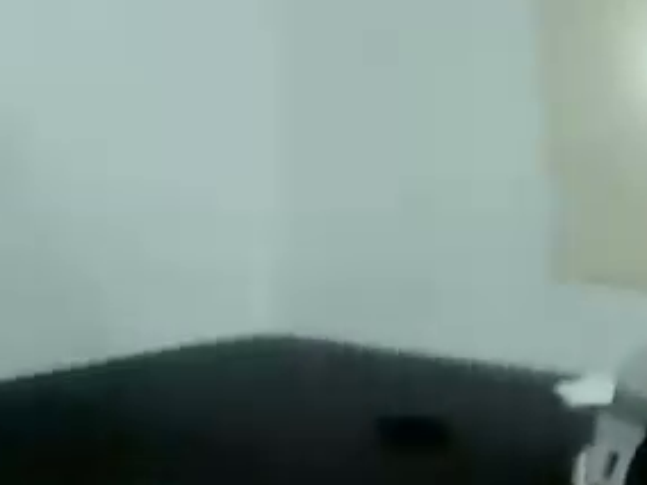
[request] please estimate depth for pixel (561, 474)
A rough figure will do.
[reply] 29 centimetres
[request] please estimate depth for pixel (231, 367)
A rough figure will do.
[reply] 60 centimetres
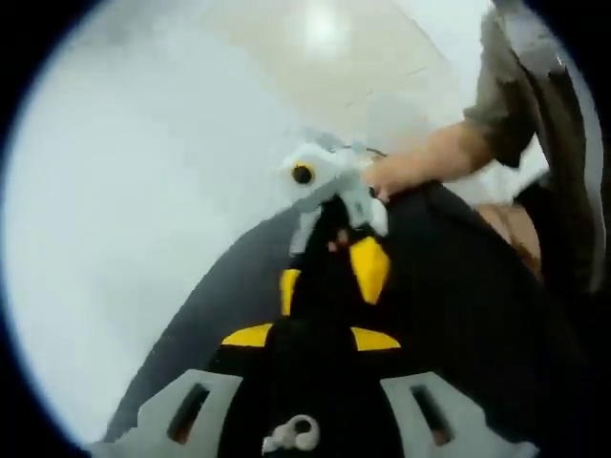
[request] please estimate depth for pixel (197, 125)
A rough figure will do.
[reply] 62 centimetres
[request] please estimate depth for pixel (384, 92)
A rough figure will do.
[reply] 52 centimetres
